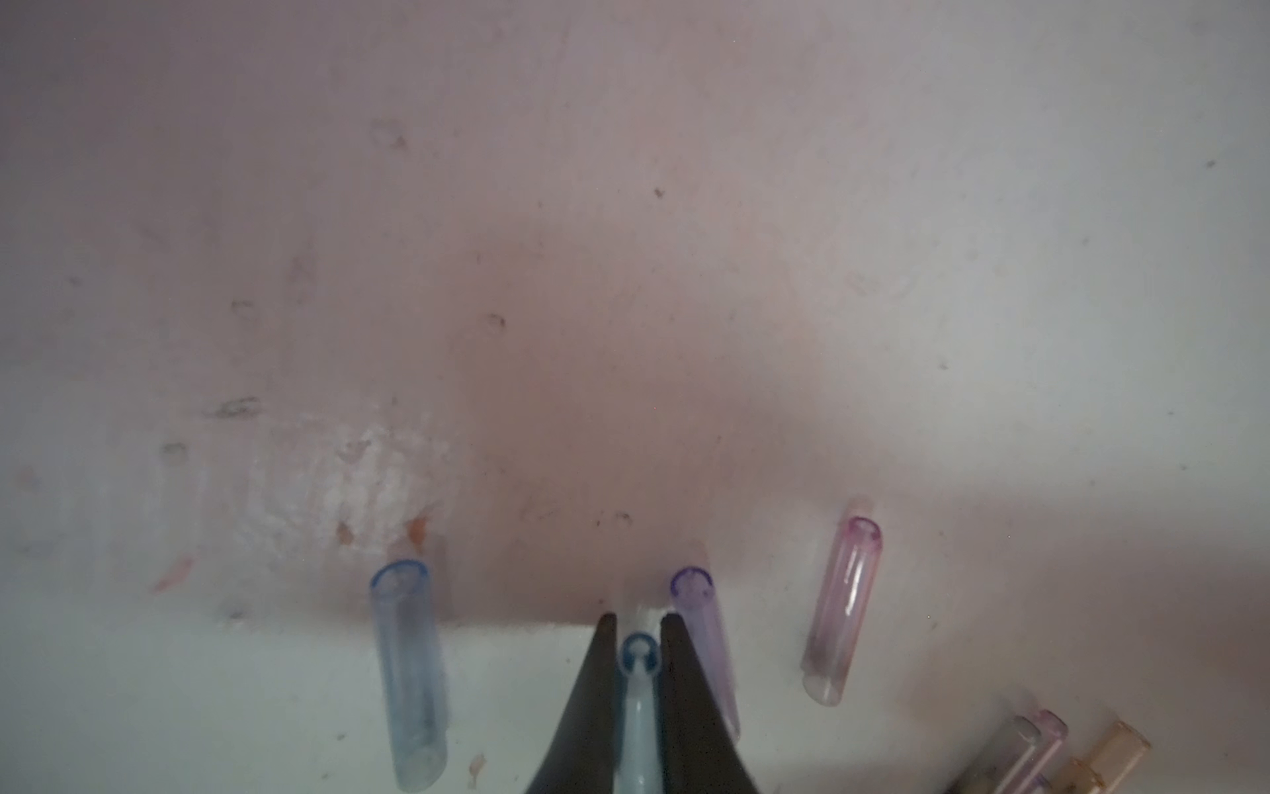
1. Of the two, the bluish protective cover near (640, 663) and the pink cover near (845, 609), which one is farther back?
The pink cover
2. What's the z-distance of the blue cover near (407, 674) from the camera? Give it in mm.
93 millimetres
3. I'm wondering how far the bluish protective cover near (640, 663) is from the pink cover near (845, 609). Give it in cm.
6 centimetres
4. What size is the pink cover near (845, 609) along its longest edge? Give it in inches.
2 inches
